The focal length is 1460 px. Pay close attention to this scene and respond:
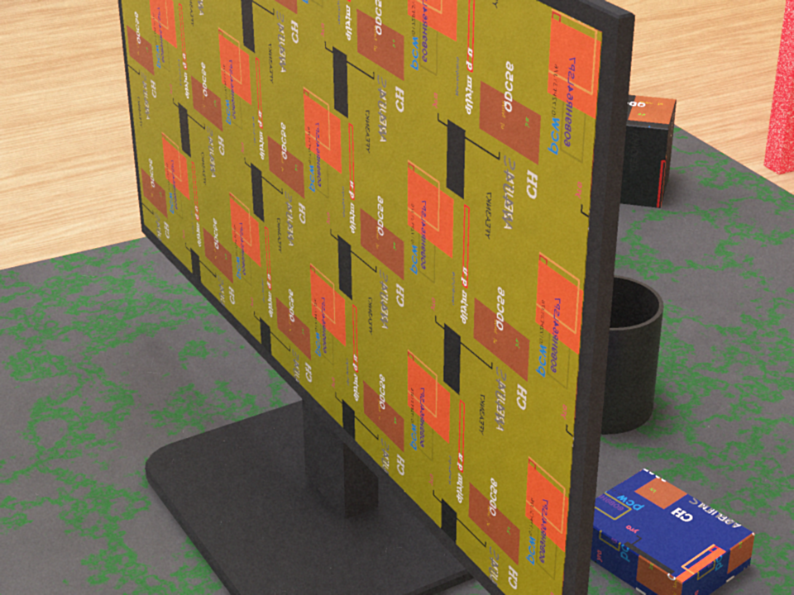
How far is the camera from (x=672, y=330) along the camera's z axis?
3.816ft

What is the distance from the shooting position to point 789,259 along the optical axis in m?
1.263

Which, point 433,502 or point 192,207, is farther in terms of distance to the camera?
point 192,207

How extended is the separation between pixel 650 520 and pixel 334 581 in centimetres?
20.1

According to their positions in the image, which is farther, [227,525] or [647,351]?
[647,351]

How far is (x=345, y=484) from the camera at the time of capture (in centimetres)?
93.2

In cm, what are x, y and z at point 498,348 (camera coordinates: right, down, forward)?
(4.8, 2.4, 69.3)

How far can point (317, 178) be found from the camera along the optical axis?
0.820m

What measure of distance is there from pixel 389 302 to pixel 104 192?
212.3cm

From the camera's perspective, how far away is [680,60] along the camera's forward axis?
3410 mm

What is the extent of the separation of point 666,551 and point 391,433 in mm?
196

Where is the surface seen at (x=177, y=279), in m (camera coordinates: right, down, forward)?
(-0.185, -0.015, 1.237)

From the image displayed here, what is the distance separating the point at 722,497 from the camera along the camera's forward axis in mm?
980

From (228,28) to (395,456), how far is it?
0.896 feet

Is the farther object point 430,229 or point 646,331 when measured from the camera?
point 646,331

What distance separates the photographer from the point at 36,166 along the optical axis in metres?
2.924

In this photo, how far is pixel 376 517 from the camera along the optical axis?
94.7 centimetres
